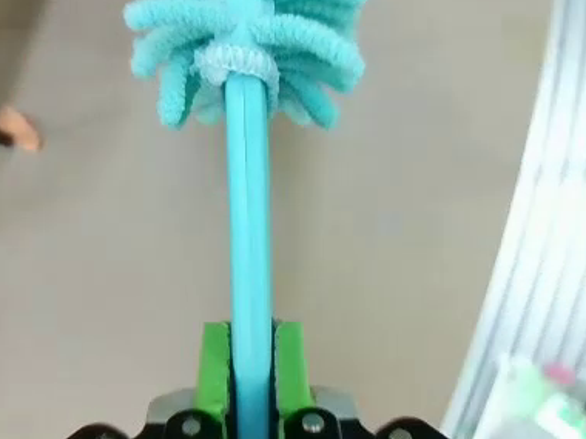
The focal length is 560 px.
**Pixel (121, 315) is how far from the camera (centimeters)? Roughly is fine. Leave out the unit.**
41

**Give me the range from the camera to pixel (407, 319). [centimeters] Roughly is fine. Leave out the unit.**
42

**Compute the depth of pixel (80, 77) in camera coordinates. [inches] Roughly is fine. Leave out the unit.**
16

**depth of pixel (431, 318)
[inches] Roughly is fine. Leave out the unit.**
16

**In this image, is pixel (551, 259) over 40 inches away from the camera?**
Nope

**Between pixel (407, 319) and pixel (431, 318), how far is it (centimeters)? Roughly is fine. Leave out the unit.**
2

